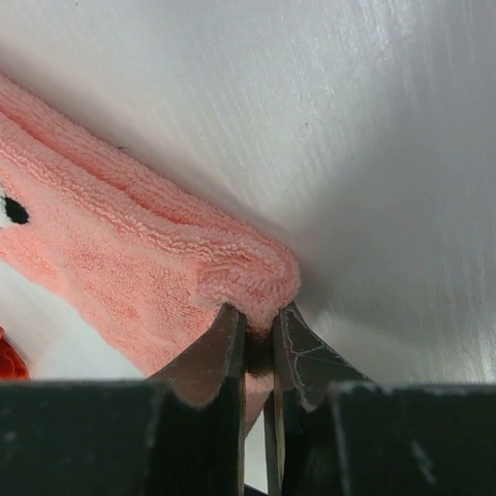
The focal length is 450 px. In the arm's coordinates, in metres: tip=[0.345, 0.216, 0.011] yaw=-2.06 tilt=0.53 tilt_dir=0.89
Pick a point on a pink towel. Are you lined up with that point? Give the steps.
Pink towel: at (7, 178)
Spot straight below the gripper: (270, 285)
Gap right in the image: about -0.096 m
Gap up in the image: about 0.023 m
Image right, in the arm's axes = (cos(yaw), sin(yaw)) = (cos(-2.06), sin(-2.06)) = (-0.470, -0.883)
Image up, in the arm's axes = (-sin(yaw), cos(yaw)) = (0.883, -0.470)
Move = gap right * image right + gap up * image up = -0.096 * (-0.470, -0.883) + 0.023 * (0.883, -0.470) = (0.065, 0.074) m
Goal = tip + move = (0.345, 0.216) + (0.065, 0.074) = (0.410, 0.290) m
Length of the move = sqrt(0.065^2 + 0.074^2) = 0.098 m
Lined up (within 0.02 m)? 0.098 >= 0.02, so no
